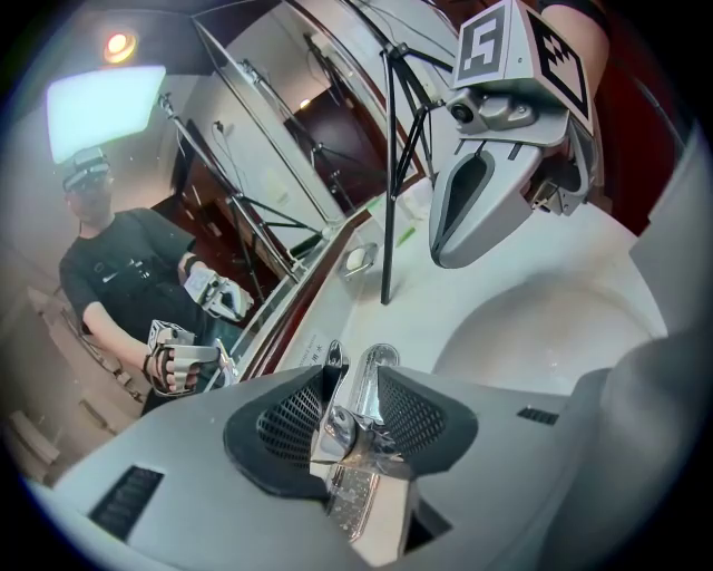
Query: closest to cam between point column 472, row 340 and point column 226, row 224? Format: JSON
Result: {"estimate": "point column 472, row 340"}
Query: Point column 389, row 330 and point column 329, row 156: which one is nearer to the camera? Format: JSON
Result: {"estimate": "point column 389, row 330"}
Query: Give the depth of point column 359, row 189 relative to the camera. (in m) Format: JSON
Result: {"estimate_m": 0.70}
Query: Please compute the straight-line distance between point column 389, row 330 and point column 302, row 375. (in m) Format: JSON
Result: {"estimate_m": 0.21}
